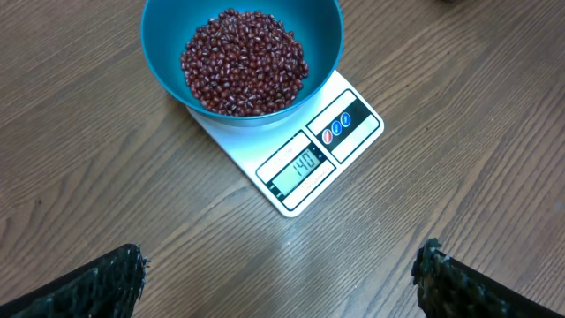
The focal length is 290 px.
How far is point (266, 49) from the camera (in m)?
0.284
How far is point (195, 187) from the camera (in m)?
0.301
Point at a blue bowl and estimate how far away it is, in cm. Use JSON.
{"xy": [173, 17], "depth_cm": 26.5}
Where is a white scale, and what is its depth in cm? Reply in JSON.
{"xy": [293, 154], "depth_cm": 29.7}
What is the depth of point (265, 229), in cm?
29.5
